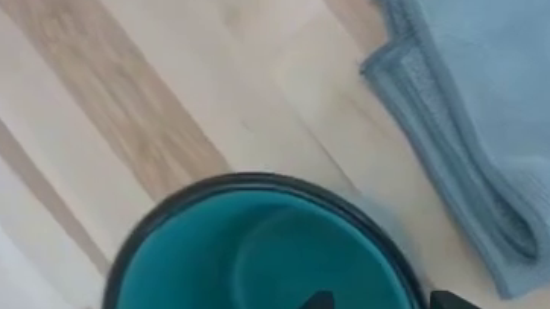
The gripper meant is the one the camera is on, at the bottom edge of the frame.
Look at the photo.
Question: How far ahead of the fingertips, along the gripper's axis, is the teal-blue mug (centimetres)? Answer in JSON.
Answer: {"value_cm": 13.2}

Question: Are the gripper and the teal-blue mug aligned to within 5 centimeters? Answer in JSON.
Answer: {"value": false}

